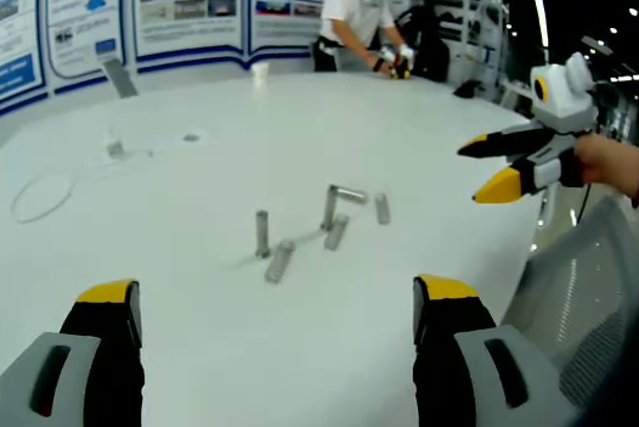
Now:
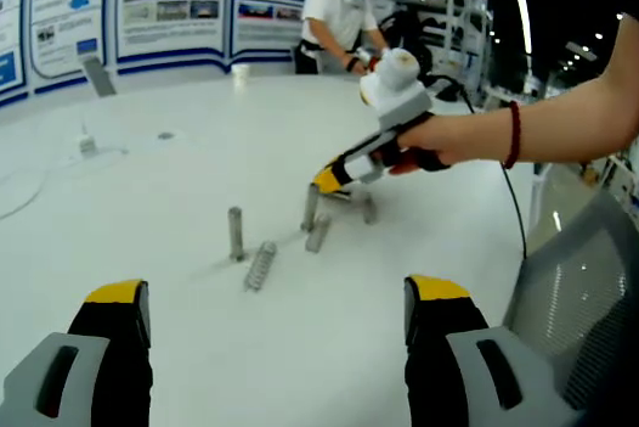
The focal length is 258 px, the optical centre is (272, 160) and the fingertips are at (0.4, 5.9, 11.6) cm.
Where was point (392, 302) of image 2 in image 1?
[403, 301]
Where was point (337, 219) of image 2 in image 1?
[354, 218]
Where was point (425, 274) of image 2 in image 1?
[435, 273]
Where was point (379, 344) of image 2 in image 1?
[389, 338]
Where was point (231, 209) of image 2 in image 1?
[258, 212]
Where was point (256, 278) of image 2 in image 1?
[275, 274]
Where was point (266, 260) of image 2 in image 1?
[285, 257]
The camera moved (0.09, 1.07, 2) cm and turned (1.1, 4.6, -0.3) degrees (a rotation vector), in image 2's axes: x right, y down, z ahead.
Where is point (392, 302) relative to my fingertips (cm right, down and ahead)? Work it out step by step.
In image 1: (403, 301)
Lens distortion: too large to triangulate
Depth by eye ≈ 19.0 cm
Right of the camera ≈ 11.0 cm
Down from the camera ≈ 12.8 cm
From the fingertips = (right, down, depth) - fingertips = (11.0, 12.8, 19.0) - (0.4, 5.9, 11.6) = (10.6, 6.9, 7.4) cm
Between the fingers? no
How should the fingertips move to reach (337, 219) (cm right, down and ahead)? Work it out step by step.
In image 1: (354, 218)
Lens distortion: small
Corrected for the turn = (354, 218) rotated by (-1.1, -4.6, 0.3) degrees = (332, 222)
Shift in x = 332 - 337 = -5 px, too small to triangulate
Depth by eye ≈ 30.0 cm
Right of the camera ≈ 7.9 cm
Down from the camera ≈ 7.1 cm
From the fingertips = (right, down, depth) - fingertips = (7.9, 7.1, 30.0) - (0.4, 5.9, 11.6) = (7.5, 1.2, 18.4) cm
Between the fingers? no
